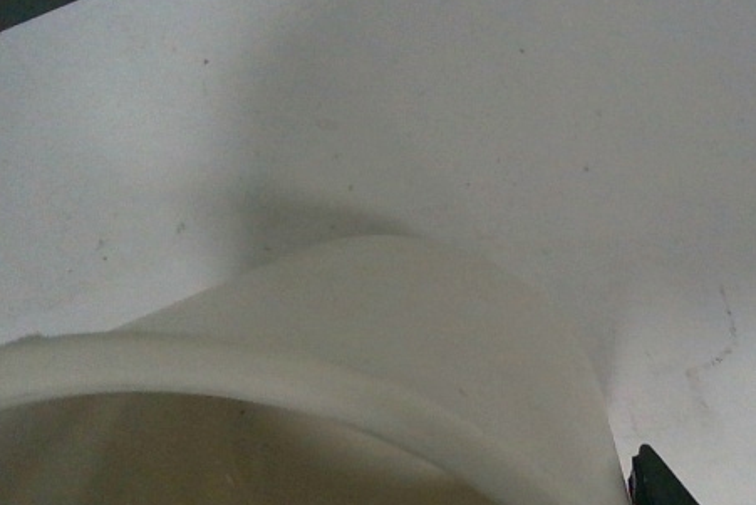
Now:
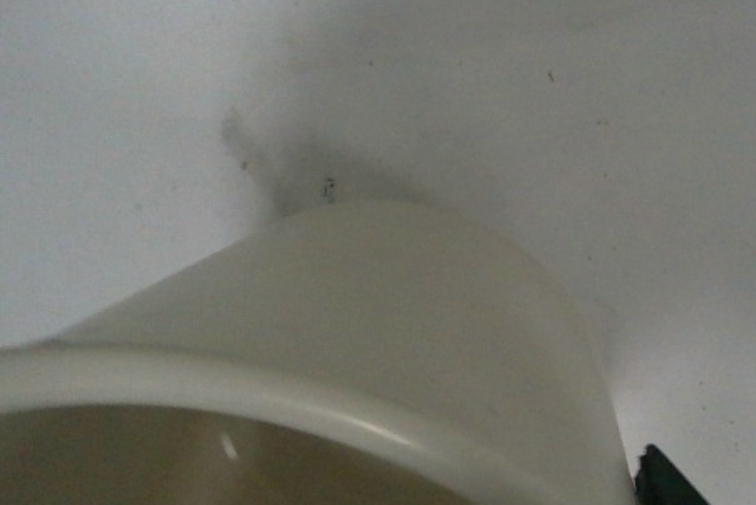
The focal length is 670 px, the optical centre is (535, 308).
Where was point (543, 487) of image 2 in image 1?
on the gripper
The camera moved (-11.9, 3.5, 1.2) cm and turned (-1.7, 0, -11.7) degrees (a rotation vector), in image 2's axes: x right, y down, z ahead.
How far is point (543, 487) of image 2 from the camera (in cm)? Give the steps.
Match in image 1: it moves with the camera, so can't triangulate
Estimated depth ~ 6.3 cm
